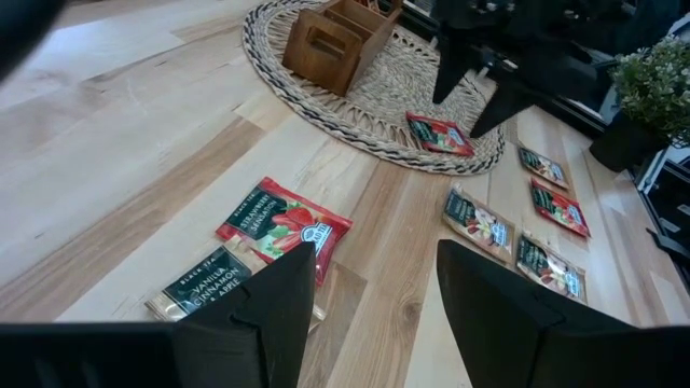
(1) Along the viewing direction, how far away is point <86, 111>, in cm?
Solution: 25.0cm
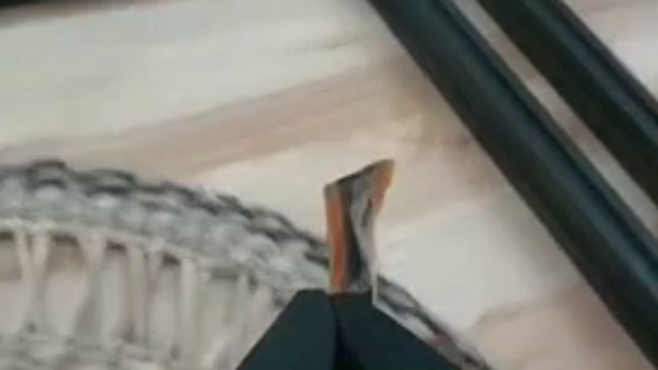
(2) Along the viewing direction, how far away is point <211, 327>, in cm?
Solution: 23.6cm
